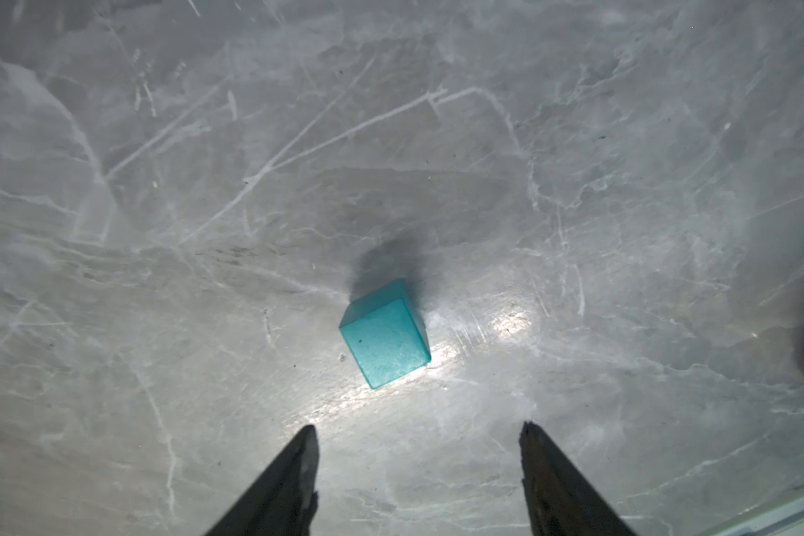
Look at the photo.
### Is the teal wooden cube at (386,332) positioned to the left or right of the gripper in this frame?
left

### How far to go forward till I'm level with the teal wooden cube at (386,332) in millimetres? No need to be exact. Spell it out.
forty-one millimetres

